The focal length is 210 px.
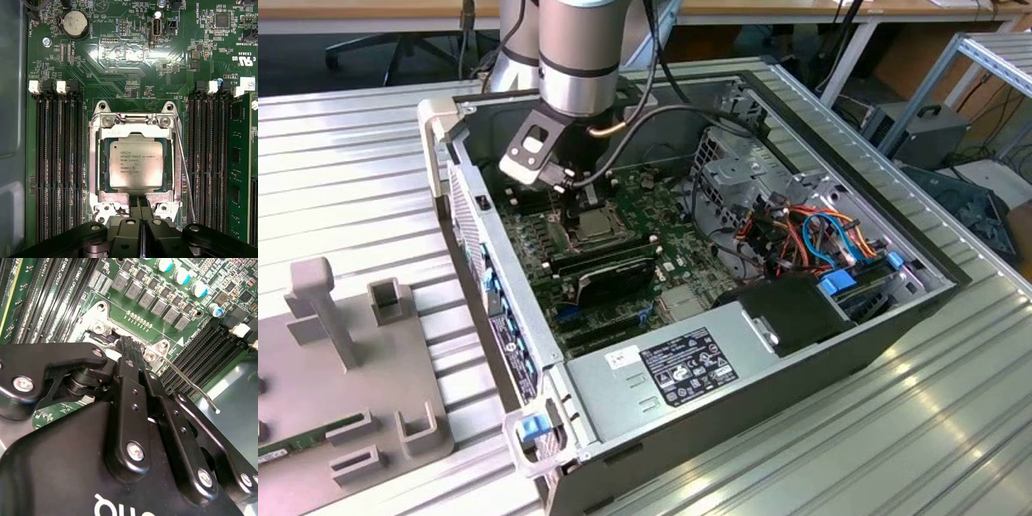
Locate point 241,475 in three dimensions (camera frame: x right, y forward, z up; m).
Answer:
(0.048, 0.095, -0.038)

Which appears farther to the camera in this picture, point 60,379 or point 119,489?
point 60,379

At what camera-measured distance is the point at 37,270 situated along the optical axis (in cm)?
13.3

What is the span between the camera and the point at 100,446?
7.2 cm

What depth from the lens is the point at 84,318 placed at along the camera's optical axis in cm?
15.6

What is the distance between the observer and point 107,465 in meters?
0.067

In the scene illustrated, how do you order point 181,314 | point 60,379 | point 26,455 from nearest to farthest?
point 26,455, point 60,379, point 181,314

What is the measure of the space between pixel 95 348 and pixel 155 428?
0.056 metres

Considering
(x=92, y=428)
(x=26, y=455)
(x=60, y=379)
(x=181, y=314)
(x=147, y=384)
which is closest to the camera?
(x=26, y=455)

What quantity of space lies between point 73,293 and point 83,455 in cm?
12.0

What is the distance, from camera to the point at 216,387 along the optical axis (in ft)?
0.656

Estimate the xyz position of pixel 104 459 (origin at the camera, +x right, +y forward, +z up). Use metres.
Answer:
(-0.008, 0.068, -0.024)

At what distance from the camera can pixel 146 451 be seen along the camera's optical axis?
0.072 meters

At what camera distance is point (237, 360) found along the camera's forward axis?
7.25 inches

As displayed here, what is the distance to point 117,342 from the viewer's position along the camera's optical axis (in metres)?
0.155

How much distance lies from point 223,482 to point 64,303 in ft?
0.472

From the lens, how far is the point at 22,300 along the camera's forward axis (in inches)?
5.38

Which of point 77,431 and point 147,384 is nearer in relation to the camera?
point 77,431

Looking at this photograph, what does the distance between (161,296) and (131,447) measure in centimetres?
11.8

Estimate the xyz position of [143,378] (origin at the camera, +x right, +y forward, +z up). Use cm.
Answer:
(0.9, 13.1, 0.5)

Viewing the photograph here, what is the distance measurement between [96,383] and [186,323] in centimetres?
8.2
